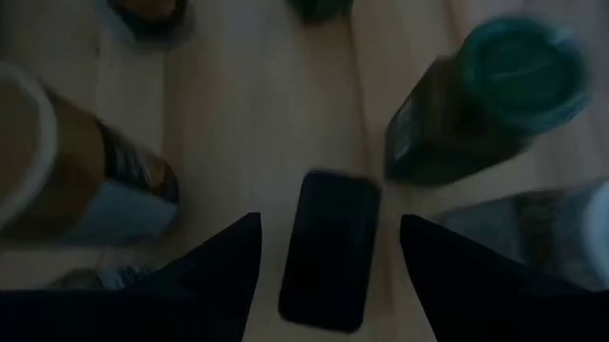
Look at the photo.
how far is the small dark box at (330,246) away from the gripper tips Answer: about 0.9 centimeters
